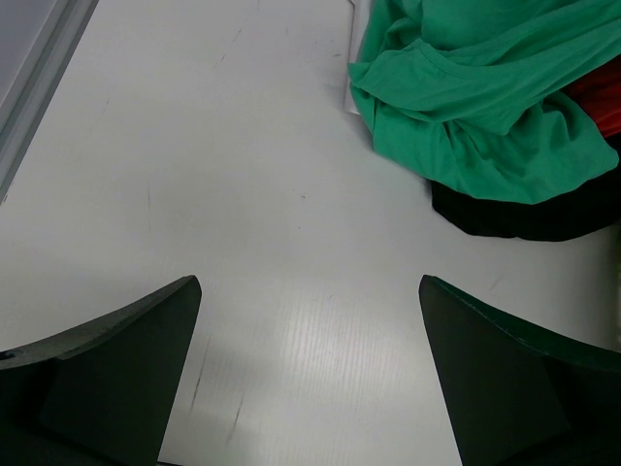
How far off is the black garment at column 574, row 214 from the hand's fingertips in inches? I estimate 16.3 in.
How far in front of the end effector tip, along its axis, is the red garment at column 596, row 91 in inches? 10.0 in more.
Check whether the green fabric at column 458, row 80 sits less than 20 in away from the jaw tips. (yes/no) Yes
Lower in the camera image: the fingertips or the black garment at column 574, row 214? The fingertips are lower in the camera image.
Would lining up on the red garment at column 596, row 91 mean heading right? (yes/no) Yes
